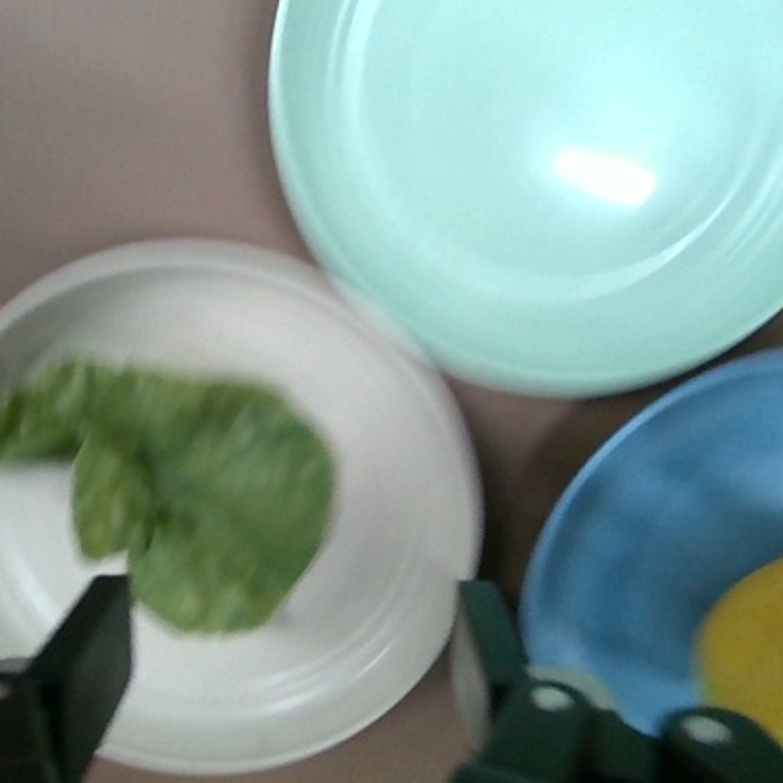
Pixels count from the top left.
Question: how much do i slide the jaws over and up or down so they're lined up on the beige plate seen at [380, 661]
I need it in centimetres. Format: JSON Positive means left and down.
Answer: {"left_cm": -2.4, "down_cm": 7.2}

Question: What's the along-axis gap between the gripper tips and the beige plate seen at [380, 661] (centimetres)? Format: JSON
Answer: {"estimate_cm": 13.2}

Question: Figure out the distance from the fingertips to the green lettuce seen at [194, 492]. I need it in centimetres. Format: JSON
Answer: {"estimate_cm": 13.3}

